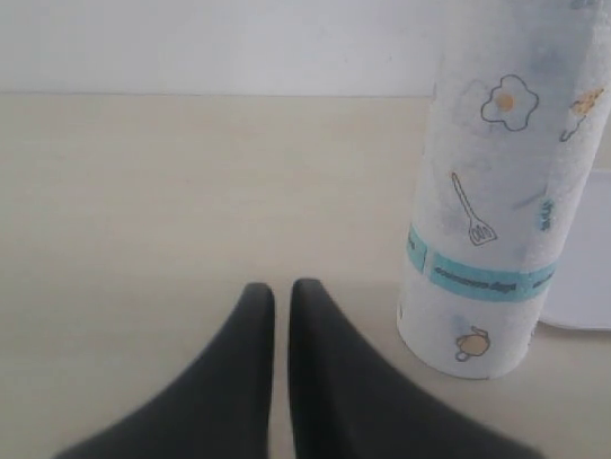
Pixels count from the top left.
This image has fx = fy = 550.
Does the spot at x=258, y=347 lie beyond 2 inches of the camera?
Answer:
Yep
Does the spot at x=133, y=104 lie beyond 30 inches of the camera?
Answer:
Nope
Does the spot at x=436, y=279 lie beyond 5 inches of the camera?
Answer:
Yep
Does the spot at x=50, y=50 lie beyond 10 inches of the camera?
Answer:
Yep
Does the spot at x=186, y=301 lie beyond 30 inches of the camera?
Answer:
Nope
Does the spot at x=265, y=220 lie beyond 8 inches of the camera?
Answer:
Yep
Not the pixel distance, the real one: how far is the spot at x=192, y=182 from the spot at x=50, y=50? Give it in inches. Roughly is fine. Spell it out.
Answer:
Eleven inches
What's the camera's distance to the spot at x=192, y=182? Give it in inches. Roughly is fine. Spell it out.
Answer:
Twenty inches
